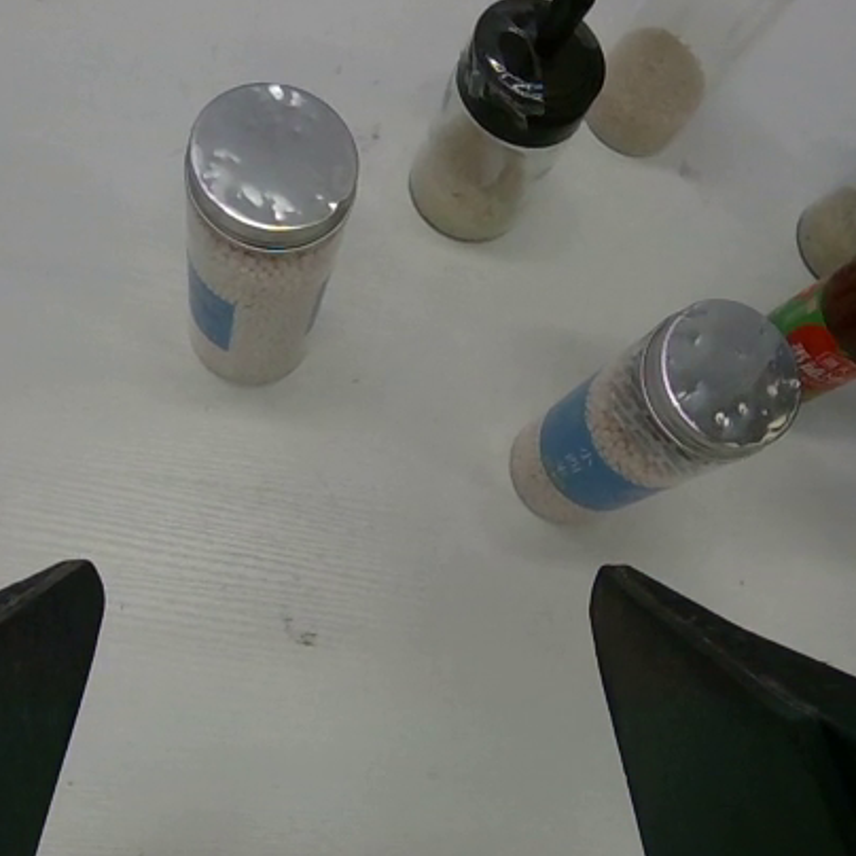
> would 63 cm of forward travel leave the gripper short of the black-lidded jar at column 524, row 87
No.
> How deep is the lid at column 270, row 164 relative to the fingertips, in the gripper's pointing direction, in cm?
Roughly 17 cm.
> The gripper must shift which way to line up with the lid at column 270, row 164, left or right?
Left.
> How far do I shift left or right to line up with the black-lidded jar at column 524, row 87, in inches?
Right by 3 in.
